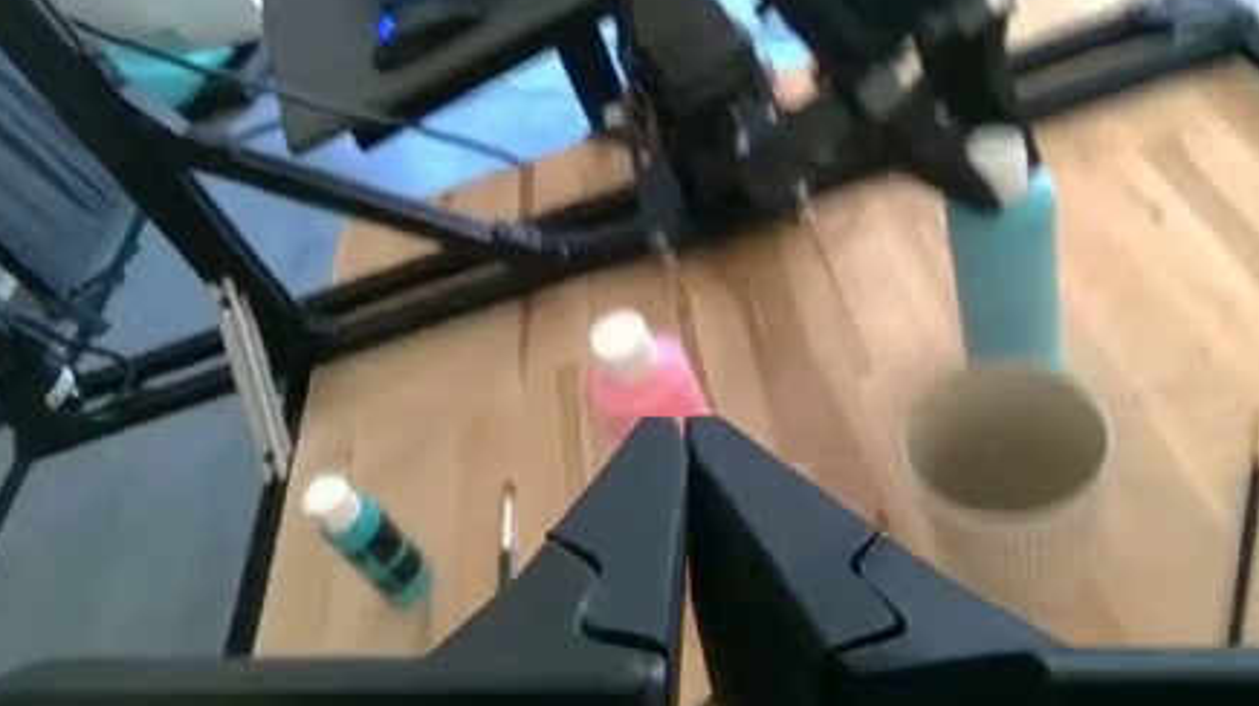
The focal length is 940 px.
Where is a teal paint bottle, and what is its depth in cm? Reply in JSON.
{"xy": [360, 530], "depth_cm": 52.7}
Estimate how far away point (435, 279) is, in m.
0.773
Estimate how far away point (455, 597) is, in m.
0.559
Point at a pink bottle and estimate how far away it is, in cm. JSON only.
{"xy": [641, 380], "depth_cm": 43.3}
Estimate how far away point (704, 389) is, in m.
0.605
